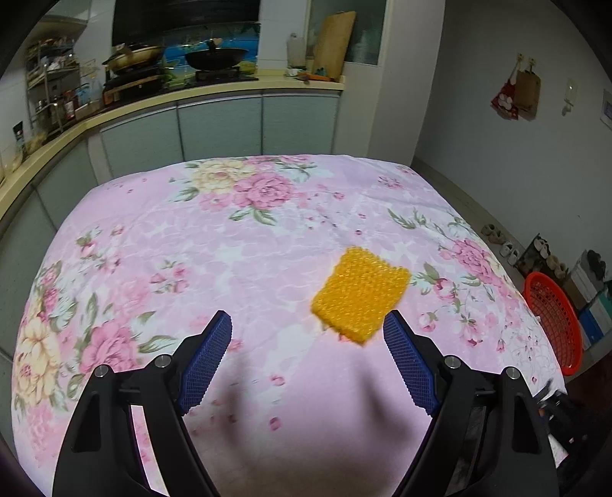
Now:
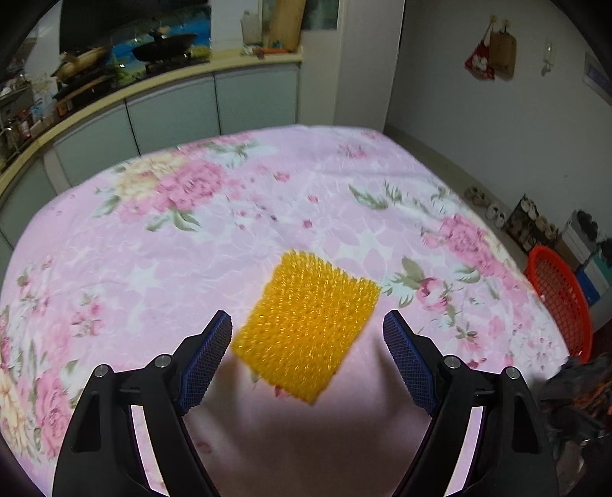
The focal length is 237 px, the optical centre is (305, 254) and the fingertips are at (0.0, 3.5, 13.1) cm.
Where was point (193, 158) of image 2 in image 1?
[263, 169]
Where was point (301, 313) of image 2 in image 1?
[359, 285]
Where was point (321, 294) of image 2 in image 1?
[373, 275]
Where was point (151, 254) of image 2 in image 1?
[236, 237]
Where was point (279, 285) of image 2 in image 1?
[345, 266]
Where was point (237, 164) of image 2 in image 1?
[302, 180]
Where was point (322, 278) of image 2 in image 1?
[373, 265]
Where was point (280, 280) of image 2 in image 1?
[346, 263]
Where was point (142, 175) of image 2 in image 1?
[217, 174]
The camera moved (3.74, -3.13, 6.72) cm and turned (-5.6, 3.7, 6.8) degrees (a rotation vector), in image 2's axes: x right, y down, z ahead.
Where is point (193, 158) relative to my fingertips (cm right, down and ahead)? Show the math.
Match in image 1: (263, 169)
Lens distortion: too large to triangulate
Estimated depth ≈ 25.1 cm
Right of the camera ≈ -13.8 cm
Down from the camera ≈ -11.7 cm
Offset = (right, down, depth) - fingertips = (-13.8, -11.7, 25.1) - (0.0, 3.5, 13.1) = (-13.8, -15.2, 12.0) cm
If I closed now, would that point be between the fingertips? no
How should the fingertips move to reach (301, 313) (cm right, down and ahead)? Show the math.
Match in image 1: (359, 285)
Lens distortion: small
Corrected for the turn = (359, 285) rotated by (5.6, -3.7, -6.8) degrees = (345, 256)
Parallax in y = 256 - 313 = -57 px
Pixels from centre = 256 - 254 = 2 px
Depth = (focal length * move down - pixels from centre * move ahead) / parallax = (237 * (-3.13) - 2 * 6.72) / (-57) = (-741.81 - 13.44) / (-57) = -755.25 / (-57) = 13.2 cm
Right of the camera = (x - centre x) * depth / focal length = (301 - 305) * 13.2 / 237 = -0.2 cm
Down from the camera = (y - centre y) * depth / focal length = (313 - 254) * 13.2 / 237 = 3.3 cm
Offset = (right, down, depth) - fingertips = (-0.2, 3.3, 13.2) - (0.0, 3.5, 13.1) = (-0.2, -0.2, 0.1) cm
If I closed now, would that point be between the fingertips? yes
